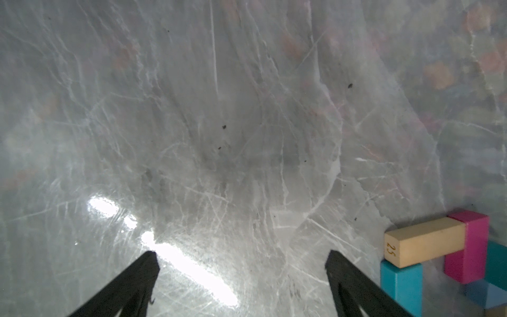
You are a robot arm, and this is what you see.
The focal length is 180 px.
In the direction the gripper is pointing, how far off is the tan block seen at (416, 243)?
44 millimeters
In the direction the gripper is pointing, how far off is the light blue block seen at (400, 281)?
31 millimeters
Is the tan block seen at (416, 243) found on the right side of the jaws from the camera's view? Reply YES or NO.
YES
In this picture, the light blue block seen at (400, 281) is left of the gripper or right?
right
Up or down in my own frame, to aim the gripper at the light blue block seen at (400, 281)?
down
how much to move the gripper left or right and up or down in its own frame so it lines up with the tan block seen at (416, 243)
right: 148 millimeters, then down: 43 millimeters
